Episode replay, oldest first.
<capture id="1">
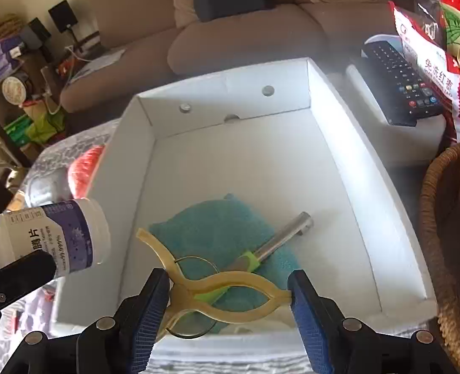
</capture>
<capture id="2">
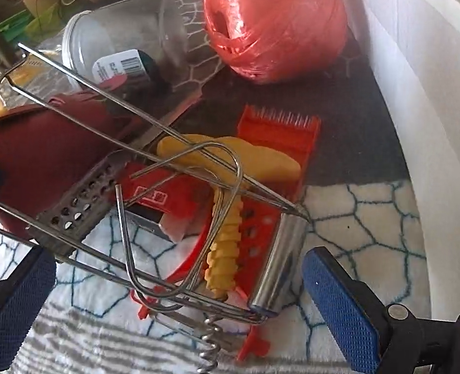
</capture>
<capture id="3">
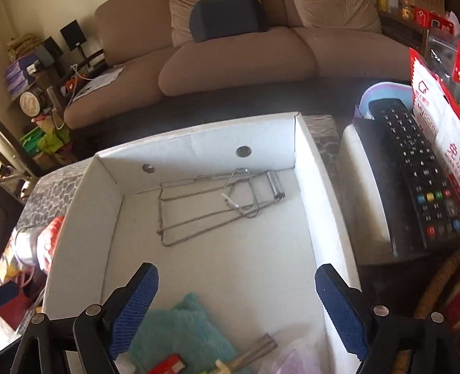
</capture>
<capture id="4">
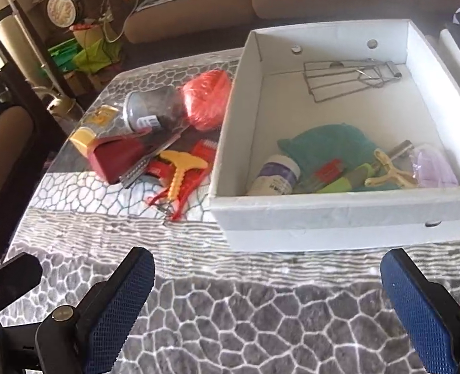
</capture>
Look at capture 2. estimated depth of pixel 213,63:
25.2 cm.
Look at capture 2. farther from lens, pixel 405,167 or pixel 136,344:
Pixel 405,167.
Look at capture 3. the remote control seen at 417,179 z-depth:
14.5 cm.
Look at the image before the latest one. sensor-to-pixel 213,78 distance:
77.8 cm.
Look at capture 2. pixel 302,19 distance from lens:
15.7 cm.
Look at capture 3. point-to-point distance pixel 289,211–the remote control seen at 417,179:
17.4 cm.
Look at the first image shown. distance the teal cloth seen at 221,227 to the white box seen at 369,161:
17.7 cm.
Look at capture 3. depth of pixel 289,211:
28.9 cm.
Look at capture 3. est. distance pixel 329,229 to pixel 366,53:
91.7 cm.
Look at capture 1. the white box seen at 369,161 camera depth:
22.1 cm.
